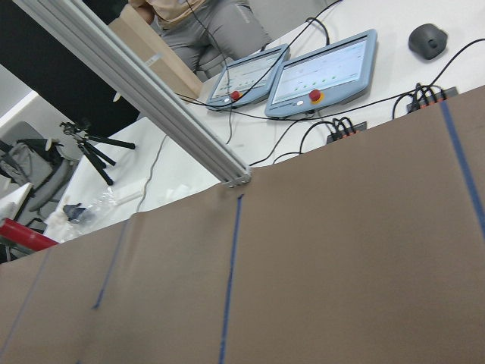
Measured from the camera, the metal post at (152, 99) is 23.1 inches away.
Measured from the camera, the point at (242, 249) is 25.9 inches away.
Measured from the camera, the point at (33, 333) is 37.1 inches away.
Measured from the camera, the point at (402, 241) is 19.2 inches away.
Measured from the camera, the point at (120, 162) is 58.8 inches away.
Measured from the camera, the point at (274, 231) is 25.0 inches away.
